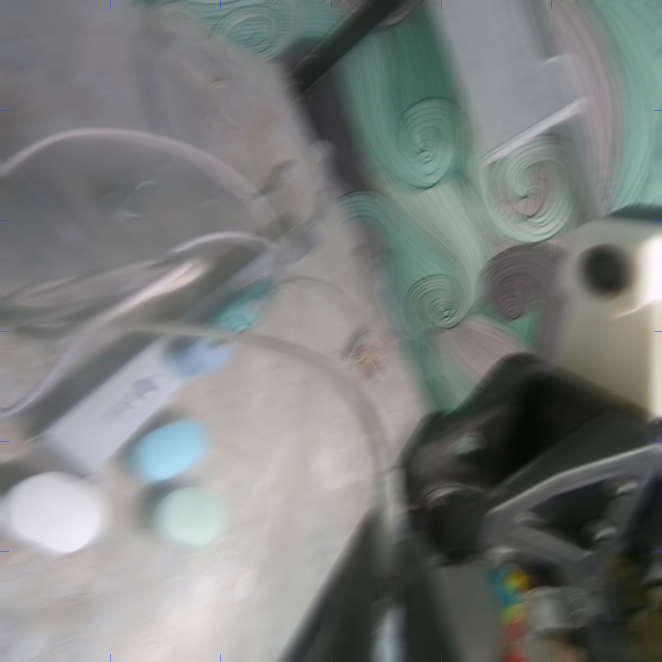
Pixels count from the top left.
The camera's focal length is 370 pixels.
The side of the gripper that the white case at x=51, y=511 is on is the left.
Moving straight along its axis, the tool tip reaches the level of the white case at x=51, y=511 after 11.1 cm.
